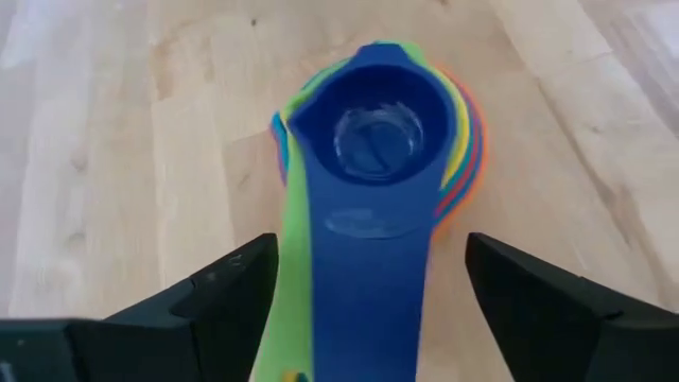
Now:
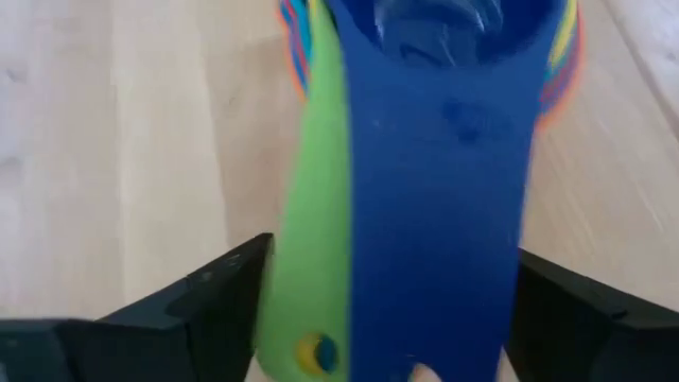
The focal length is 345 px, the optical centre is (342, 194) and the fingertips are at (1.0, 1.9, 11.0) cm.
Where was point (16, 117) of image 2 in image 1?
[80, 199]
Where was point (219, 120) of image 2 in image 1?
[233, 194]
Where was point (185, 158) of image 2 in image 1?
[208, 226]
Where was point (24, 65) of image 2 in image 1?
[86, 156]
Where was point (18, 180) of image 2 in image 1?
[82, 250]
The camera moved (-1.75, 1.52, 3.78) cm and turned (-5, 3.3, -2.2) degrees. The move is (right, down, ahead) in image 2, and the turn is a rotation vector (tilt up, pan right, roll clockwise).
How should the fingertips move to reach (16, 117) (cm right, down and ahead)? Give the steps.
Same point in image 1: (80, 199)
Lens distortion: small
Corrected for the turn = (80, 199) rotated by (5, -3.3, 2.2) degrees = (47, 157)
Shift in y = 157 - 117 = 40 px
Pixels from centre = 157 - 194 = -37 px
Depth = (focal length · move down - pixels from centre · move ahead) / shift = (345 · 1.52 - (-37) · 3.78) / 40 = (524.4 - (-139.86)) / 40 = 664.26 / 40 = 16.6 cm
Right of the camera ≈ -15.9 cm
Down from the camera ≈ -3.8 cm
From the fingertips = (right, down, depth) - fingertips = (-15.9, -3.8, 16.6) - (1.0, 1.9, 11.0) = (-16.9, -5.7, 5.6) cm
Is that point where the fingertips would close? no
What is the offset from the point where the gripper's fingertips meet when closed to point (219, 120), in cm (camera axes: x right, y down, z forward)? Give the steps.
Same point in image 1: (233, 194)
Lens distortion: small
Corrected for the turn = (233, 194) rotated by (5, -3.3, 2.2) degrees = (211, 159)
Shift in y = 159 - 120 = 39 px
Pixels from centre = 159 - 194 = -35 px
Depth = (focal length · move down - pixels from centre · move ahead) / shift = (345 · 1.52 - (-35) · 3.78) / 39 = (524.4 - (-132.3)) / 39 = 656.7 / 39 = 16.8 cm
Right of the camera = (x - centre x) · depth / focal length = (219 - 342) · 16.8 / 345 = -6.0 cm
Down from the camera = (y - centre y) · depth / focal length = (120 - 194) · 16.8 / 345 = -3.6 cm
From the fingertips = (right, down, depth) - fingertips = (-6.0, -3.6, 16.8) - (1.0, 1.9, 11.0) = (-7.0, -5.5, 5.8) cm
Is that point where the fingertips would close? no
